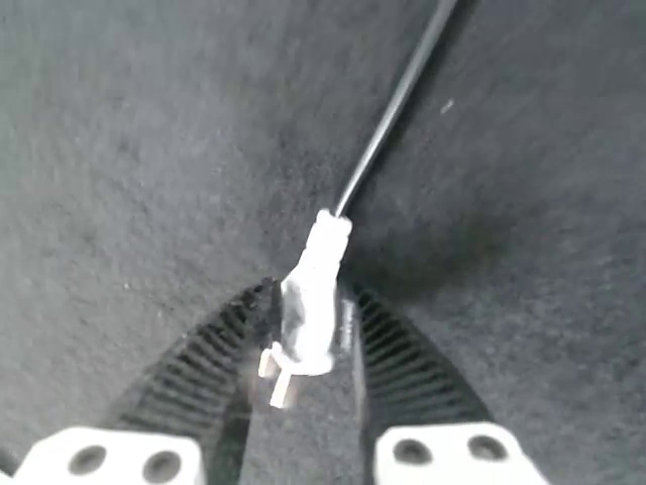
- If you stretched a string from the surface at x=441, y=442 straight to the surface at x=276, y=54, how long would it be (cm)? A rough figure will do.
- 8 cm.
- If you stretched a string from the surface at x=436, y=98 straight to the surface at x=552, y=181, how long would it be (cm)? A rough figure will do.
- 3 cm.
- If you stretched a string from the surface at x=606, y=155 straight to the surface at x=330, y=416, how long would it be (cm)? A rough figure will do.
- 10 cm.
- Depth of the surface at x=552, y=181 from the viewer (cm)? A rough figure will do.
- 9 cm.
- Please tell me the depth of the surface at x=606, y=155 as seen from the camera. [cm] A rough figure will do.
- 9 cm.
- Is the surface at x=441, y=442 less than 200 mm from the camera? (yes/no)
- Yes.
